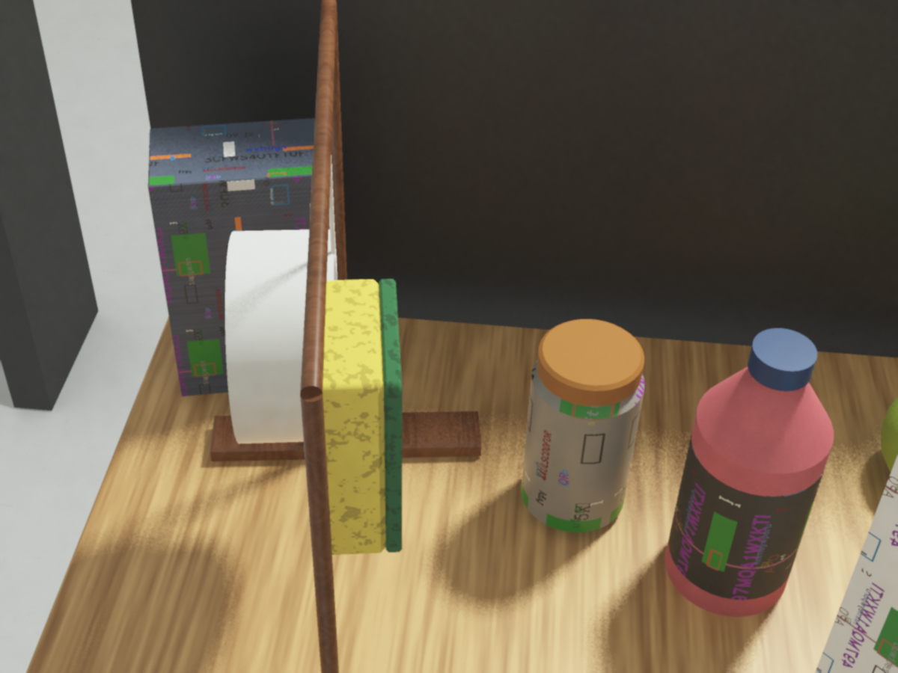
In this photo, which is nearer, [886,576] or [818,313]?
[886,576]

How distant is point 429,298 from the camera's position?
88.3 cm

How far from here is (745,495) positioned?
615 mm

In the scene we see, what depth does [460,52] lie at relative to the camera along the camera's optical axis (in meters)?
0.754

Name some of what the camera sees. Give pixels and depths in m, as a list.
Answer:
- bottle (750,480): 0.608 m
- sponge (363,416): 0.420 m

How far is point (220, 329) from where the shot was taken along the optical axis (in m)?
0.759

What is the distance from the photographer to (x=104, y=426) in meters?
1.885

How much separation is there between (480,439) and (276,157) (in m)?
0.204

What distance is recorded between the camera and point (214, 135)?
2.373 feet

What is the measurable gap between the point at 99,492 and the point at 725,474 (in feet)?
1.170

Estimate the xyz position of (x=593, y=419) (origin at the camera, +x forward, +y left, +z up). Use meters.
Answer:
(0.650, -0.074, -0.042)

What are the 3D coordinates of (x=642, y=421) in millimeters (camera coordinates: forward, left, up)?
(785, -120, -53)

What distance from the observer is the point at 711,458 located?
61.7 centimetres

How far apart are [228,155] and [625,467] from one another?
0.281 meters

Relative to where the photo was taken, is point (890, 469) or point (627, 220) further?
point (627, 220)

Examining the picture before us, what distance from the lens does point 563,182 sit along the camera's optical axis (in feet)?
2.652

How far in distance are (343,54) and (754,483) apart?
0.355 meters

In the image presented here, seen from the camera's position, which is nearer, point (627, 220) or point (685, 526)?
point (685, 526)
